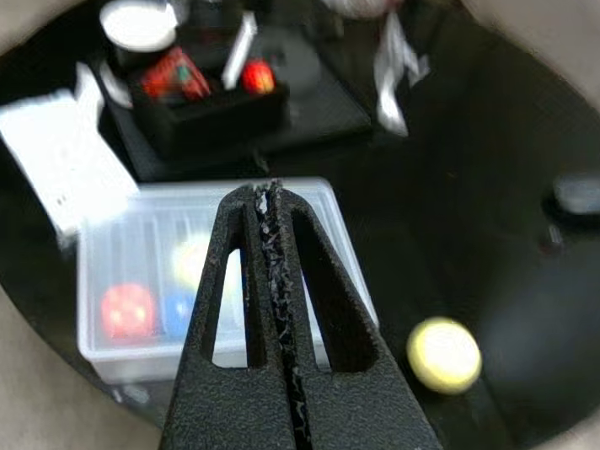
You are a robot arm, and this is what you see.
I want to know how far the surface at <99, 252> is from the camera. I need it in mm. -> ~479 mm.
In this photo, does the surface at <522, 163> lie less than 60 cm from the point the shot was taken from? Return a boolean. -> False
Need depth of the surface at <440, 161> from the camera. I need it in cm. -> ~74.0 cm.
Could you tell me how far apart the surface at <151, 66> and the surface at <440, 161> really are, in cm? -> ~38.9 cm.
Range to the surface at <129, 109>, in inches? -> ~26.5 in.
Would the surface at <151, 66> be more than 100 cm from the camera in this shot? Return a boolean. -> False
